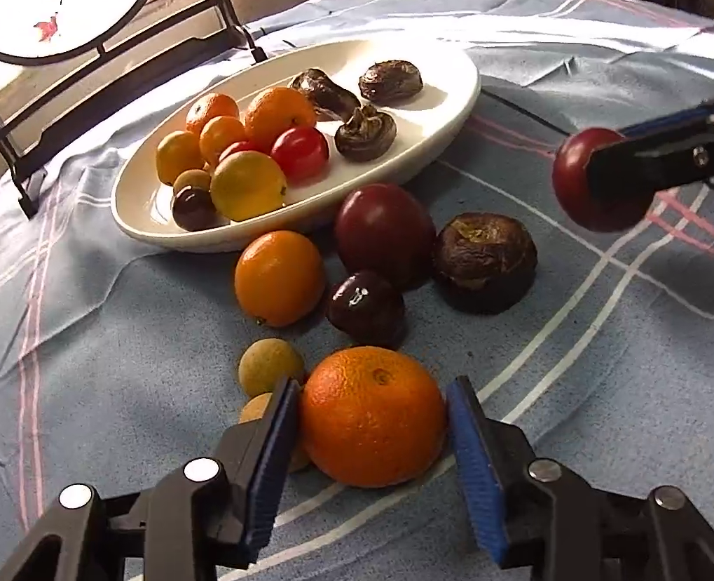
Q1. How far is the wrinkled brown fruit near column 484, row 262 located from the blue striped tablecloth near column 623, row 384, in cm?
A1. 6.6 cm.

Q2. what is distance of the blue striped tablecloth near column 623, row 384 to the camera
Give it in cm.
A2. 12.0 cm.

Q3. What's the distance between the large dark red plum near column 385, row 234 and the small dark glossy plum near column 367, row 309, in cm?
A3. 3.1 cm.

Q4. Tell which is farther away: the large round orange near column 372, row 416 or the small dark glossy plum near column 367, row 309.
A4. The small dark glossy plum.

